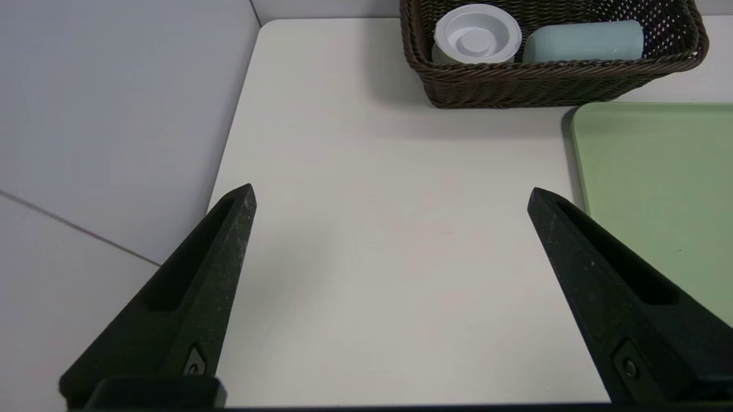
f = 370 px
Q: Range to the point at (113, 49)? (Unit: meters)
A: 0.297 meters
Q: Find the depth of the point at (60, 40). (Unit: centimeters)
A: 25.2 centimeters
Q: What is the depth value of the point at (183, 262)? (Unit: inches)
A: 3.4 inches
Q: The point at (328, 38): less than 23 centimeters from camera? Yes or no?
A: no
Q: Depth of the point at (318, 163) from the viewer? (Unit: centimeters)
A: 45.2 centimeters
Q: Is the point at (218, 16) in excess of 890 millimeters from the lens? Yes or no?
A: no
